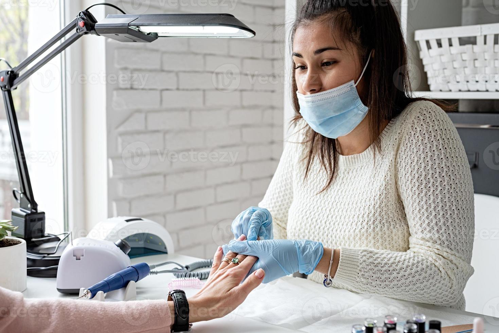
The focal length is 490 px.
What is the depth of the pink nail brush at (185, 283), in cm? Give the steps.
Edges: (168, 284), (203, 282)
Actual span across the view ≈ 8.9 cm
Span in pixels = sqrt((203 - 168)^2 + (284 - 282)^2) = 35 px
Depth = focal length * actual span / span in pixels = 490 * 8.9 / 35 = 124.6 cm
